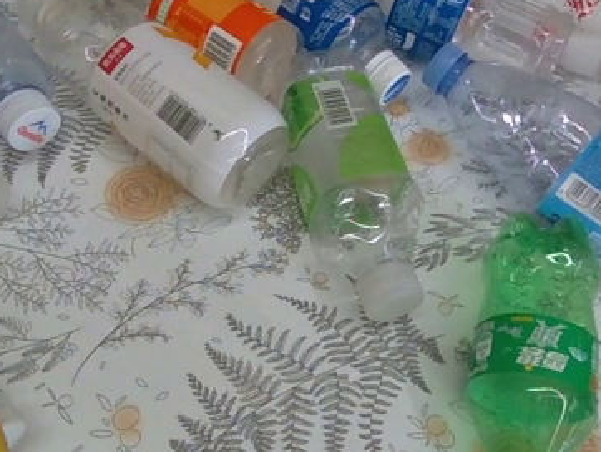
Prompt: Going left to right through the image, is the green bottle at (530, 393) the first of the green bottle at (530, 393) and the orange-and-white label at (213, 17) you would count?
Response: No.

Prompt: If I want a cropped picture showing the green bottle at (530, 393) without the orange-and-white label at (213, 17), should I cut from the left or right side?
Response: Left.

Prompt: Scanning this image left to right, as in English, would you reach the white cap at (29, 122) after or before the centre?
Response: Before.

